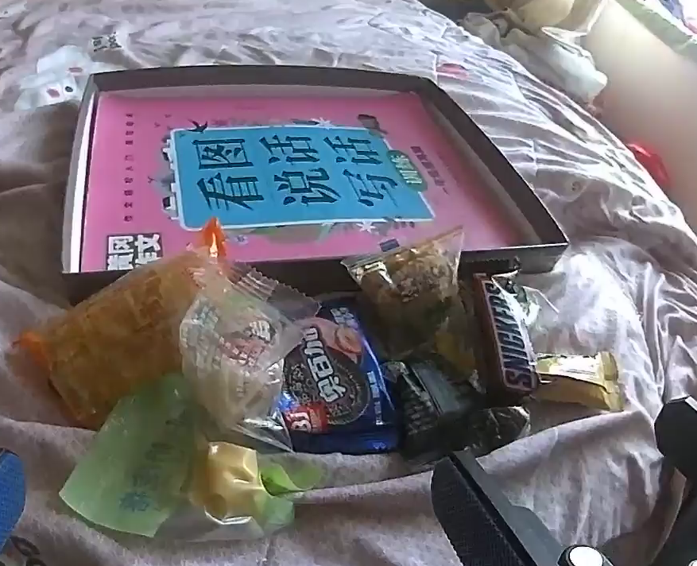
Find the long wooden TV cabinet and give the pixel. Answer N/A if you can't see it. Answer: N/A
Where along the depth axis is the orange packet, counting from the camera? Report lengths in millimetres. A rough figure will do. Write numbers in words. Answer N/A if you can't see it. Answer: One hundred seventy-nine millimetres.
Give the pixel coordinates of the shallow dark box. Answer N/A if you can't see it. Answer: (x=490, y=149)
What is the distance between the camera and the spot at (x=28, y=132)? Report lengths in millimetres. A rough figure will do. Write numbers in words. Answer: Two hundred eighty-one millimetres.
